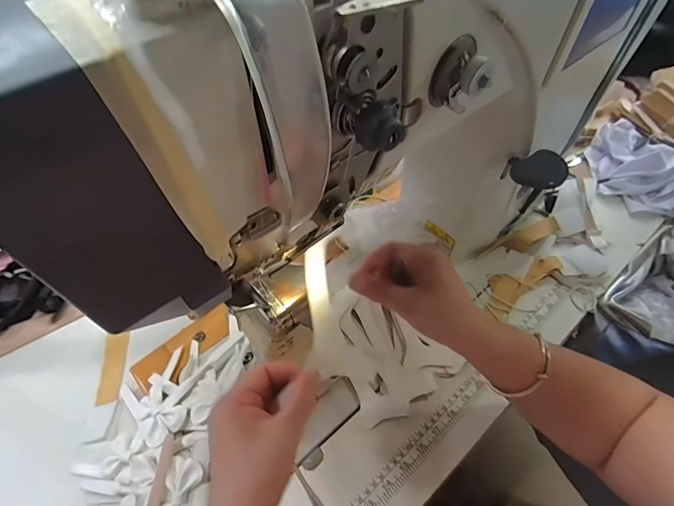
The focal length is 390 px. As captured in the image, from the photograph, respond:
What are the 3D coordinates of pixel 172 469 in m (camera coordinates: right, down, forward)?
(-0.163, 0.216, 0.399)

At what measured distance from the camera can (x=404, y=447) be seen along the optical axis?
16.42 inches

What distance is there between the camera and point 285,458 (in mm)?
269

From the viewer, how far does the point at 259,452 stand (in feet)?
0.87

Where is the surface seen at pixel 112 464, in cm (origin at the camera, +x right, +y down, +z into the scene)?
(-23.8, 22.5, 42.9)

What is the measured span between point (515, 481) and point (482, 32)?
0.53m

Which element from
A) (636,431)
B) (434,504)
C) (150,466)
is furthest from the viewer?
(434,504)

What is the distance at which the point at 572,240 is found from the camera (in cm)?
56.0

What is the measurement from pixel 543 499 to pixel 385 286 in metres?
0.41

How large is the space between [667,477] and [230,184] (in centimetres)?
37.9

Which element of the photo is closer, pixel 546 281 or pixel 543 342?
pixel 543 342

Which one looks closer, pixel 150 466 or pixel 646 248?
pixel 150 466

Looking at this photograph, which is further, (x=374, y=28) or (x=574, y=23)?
(x=574, y=23)

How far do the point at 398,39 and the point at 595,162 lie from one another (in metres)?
0.63

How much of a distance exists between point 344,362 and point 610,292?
1.320 ft

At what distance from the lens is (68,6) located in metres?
0.12

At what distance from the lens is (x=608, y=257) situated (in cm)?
53.0

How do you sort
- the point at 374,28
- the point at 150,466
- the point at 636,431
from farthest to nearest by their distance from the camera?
the point at 150,466, the point at 636,431, the point at 374,28

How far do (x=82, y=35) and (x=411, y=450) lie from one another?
1.417 ft

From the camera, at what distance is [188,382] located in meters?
0.46

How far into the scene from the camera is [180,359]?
49.1 cm

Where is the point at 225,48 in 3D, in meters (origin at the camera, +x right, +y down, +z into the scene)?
(-0.039, -0.072, 0.140)

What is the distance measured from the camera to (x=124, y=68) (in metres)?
0.12
